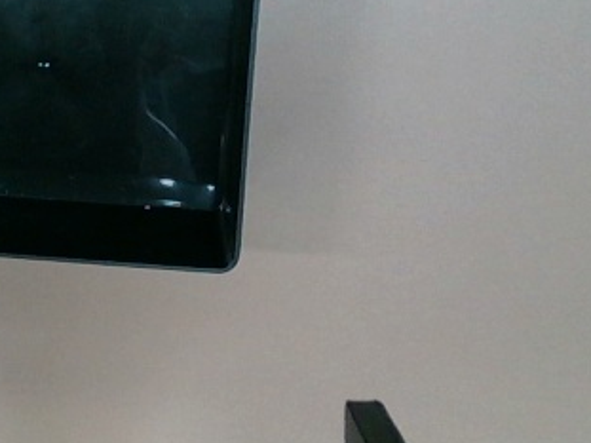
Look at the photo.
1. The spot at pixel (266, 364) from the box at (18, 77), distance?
~32.4 cm.
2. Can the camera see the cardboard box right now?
No.
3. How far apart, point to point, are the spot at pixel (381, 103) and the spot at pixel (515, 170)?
~12.1 cm.
